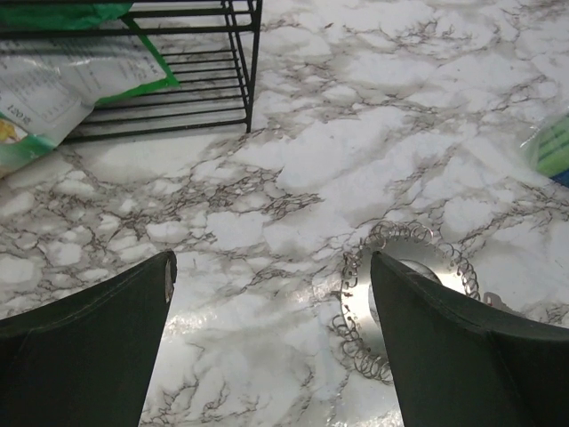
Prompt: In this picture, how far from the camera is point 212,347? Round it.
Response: approximately 32 centimeters

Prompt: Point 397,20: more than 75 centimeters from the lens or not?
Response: no

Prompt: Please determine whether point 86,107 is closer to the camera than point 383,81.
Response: yes

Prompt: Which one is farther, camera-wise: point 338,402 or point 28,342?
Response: point 338,402

